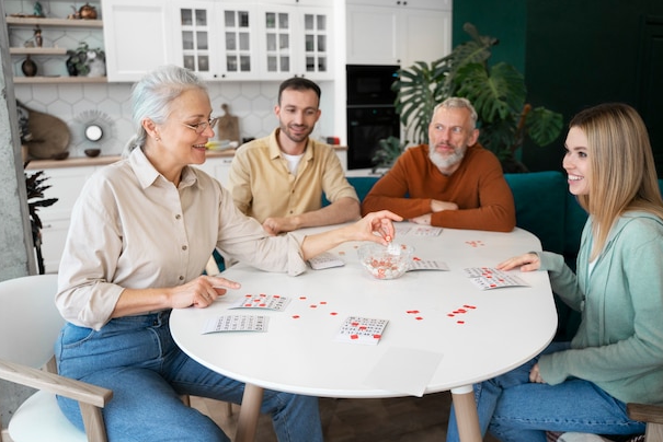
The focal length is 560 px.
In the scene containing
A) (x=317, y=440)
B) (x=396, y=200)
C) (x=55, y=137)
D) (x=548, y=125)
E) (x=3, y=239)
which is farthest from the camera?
(x=55, y=137)

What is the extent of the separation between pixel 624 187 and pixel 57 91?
16.2 ft

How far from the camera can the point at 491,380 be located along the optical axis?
4.96 ft

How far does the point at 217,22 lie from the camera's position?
514 cm

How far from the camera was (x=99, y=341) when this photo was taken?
1.50 meters

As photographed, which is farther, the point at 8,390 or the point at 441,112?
the point at 441,112

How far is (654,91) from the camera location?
18.4 ft

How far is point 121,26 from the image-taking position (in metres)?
4.83

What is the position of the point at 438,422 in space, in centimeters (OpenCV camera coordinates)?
(45, 85, 236)

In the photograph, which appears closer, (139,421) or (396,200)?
(139,421)

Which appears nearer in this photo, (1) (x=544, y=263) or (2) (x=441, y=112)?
(1) (x=544, y=263)

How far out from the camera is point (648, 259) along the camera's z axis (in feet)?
4.37

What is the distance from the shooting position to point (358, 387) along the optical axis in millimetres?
1074

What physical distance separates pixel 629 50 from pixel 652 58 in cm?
35

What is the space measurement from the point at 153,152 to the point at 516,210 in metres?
2.20

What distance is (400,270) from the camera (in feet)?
5.69

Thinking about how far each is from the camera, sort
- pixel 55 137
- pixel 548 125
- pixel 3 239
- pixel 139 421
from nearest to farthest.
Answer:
pixel 139 421, pixel 3 239, pixel 548 125, pixel 55 137

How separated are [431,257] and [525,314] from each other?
58cm

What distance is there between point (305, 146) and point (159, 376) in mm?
1552

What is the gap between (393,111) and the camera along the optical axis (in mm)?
5585

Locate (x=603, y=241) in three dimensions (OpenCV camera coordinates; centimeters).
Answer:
(72, 5, 149)

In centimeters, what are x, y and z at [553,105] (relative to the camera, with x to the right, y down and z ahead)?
(199, -104, 504)

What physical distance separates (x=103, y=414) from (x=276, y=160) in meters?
1.63
